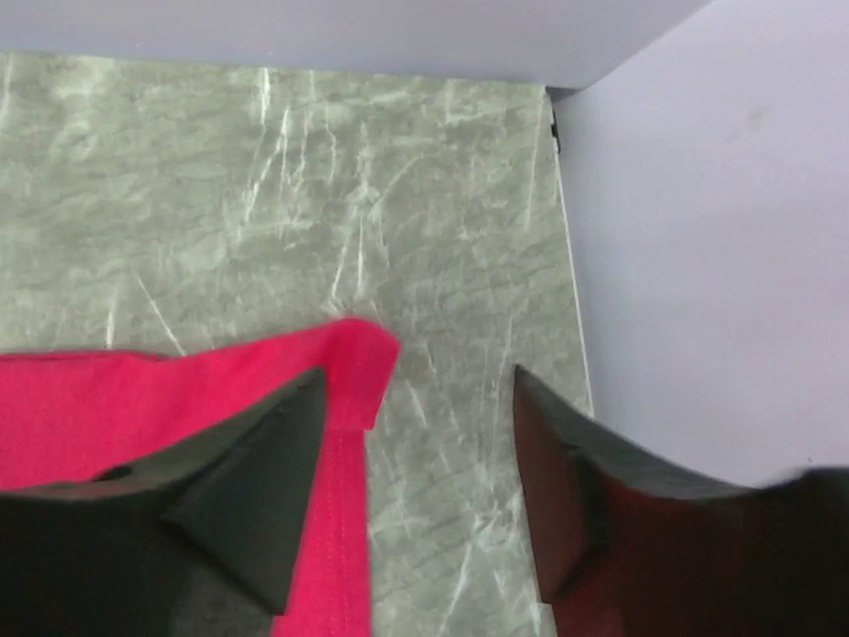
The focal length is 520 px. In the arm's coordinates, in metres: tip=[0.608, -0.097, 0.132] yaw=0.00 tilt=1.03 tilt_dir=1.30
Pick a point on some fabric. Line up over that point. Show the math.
Fabric: at (81, 412)
Where the gripper would land: (334, 374)
Offset right in the image ≈ -0.102 m
Offset up in the image ≈ -0.014 m
Image right, in the arm's axes = (cos(yaw), sin(yaw)) = (cos(0.00), sin(0.00)) = (1.000, 0.000)
Image up, in the arm's axes = (-sin(yaw), cos(yaw)) = (0.000, 1.000)
Move = offset right × image right + offset up × image up = -0.102 × (1.000, 0.000) + (-0.014) × (0.000, 1.000) = (-0.102, -0.014) m
Goal = tip + move = (0.608, -0.097) + (-0.102, -0.014) = (0.506, -0.111) m
Distance to move = √((-0.102)² + (-0.014)²) = 0.103 m
Lined up to begin with (within 0.02 m)? 0.103 ≥ 0.02, so no
